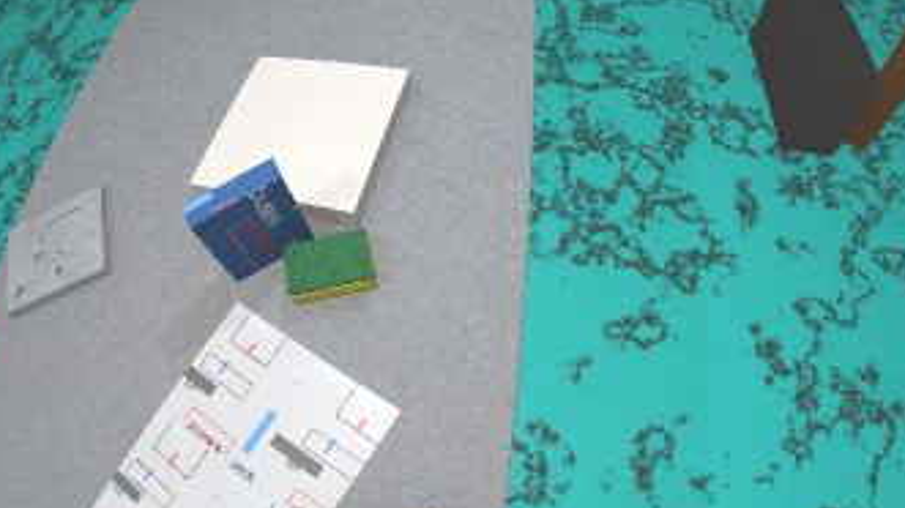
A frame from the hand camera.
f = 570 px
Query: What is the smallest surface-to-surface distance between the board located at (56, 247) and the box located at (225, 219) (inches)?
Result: 6.3
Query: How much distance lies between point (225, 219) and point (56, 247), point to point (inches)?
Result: 12.1
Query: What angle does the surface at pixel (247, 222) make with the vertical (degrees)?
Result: 0
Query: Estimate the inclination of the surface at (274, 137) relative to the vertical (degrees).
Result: 90
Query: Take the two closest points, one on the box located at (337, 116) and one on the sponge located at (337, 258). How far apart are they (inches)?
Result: 0.7
